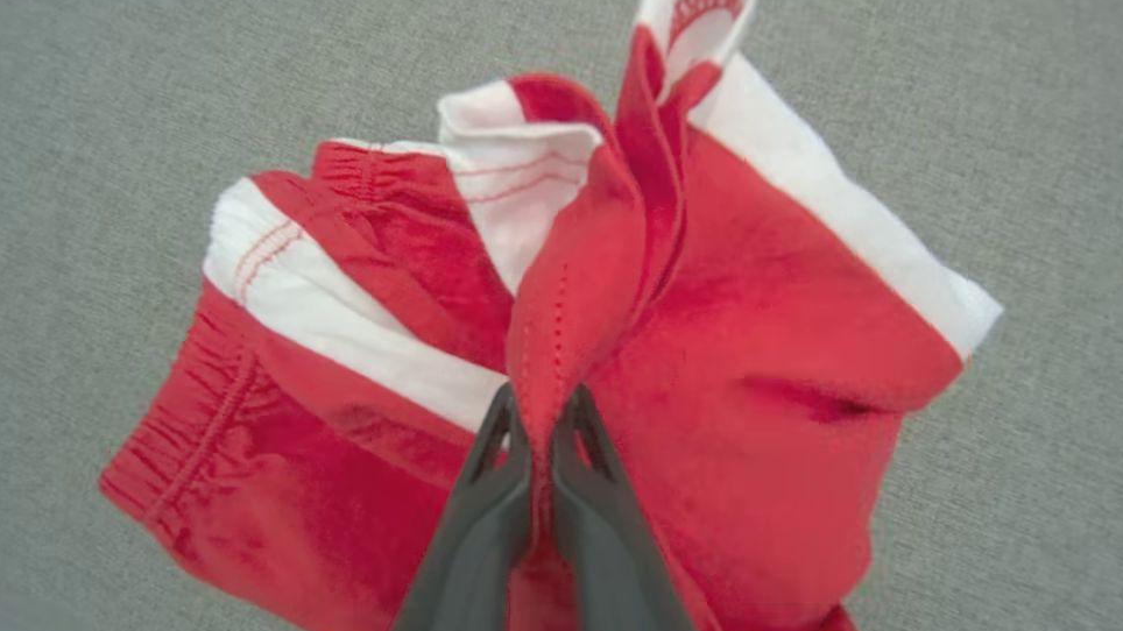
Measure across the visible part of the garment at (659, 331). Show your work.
True span ≈ 17.3 cm
Edge pixels: (226, 192), (907, 411)
Span in pixels = √((907 - 226)² + (411 - 192)²) = 715 px
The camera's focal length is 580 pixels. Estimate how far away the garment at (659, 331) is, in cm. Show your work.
Distance = focal length · true span / span in pixels = 580 · 17.3 / 715 = 14.0 cm
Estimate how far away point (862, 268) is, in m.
0.133
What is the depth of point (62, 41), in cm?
21.0
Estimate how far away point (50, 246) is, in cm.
20.3
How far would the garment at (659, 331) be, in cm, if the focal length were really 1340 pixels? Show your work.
Distance = focal length · true span / span in pixels = 1340 · 17.3 / 715 = 32.4 cm
